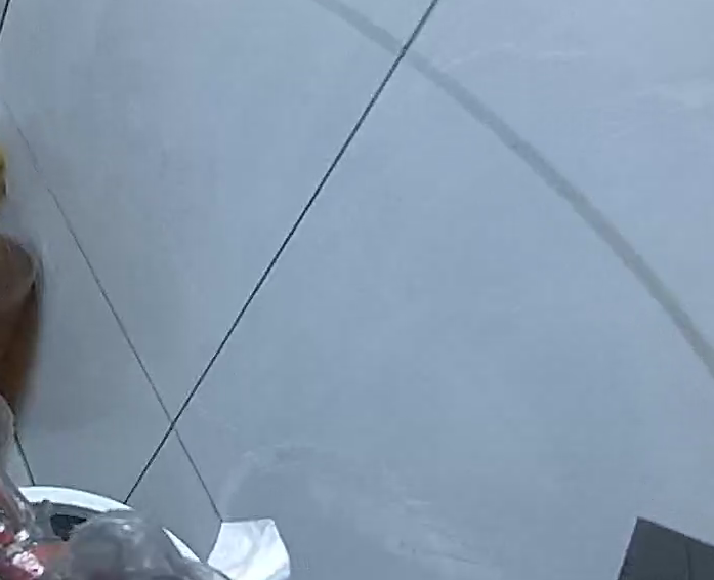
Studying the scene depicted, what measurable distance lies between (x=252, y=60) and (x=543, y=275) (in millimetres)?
217

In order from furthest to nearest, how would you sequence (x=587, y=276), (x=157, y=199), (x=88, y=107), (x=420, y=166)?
(x=88, y=107)
(x=157, y=199)
(x=420, y=166)
(x=587, y=276)

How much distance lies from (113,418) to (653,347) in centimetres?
43.0

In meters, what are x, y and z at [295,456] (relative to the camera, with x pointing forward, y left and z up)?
(0.347, 0.034, -0.094)

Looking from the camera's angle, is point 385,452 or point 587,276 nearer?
point 587,276

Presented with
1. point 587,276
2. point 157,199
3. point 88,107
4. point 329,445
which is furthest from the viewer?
point 88,107

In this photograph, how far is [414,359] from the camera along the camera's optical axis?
0.968 feet

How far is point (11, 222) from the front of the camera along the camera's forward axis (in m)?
0.644

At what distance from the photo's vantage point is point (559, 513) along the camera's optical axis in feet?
0.794

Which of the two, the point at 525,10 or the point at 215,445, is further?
the point at 215,445

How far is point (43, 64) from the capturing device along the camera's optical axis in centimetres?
57.6

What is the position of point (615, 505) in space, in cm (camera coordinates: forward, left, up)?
(22.6, -10.7, -7.6)

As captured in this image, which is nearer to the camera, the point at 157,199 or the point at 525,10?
the point at 525,10

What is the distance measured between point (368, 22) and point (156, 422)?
321 millimetres

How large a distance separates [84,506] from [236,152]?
0.844 ft

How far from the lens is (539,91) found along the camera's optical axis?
249 millimetres

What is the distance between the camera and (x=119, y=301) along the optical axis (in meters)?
0.479

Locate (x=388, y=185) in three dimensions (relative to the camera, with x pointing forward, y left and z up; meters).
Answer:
(0.303, -0.017, 0.050)

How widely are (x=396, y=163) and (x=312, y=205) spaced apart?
0.058 m

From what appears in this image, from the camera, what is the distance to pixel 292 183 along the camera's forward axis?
34.5cm

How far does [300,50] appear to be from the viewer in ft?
1.105

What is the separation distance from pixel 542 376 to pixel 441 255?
70mm

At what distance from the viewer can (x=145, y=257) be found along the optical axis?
450 millimetres
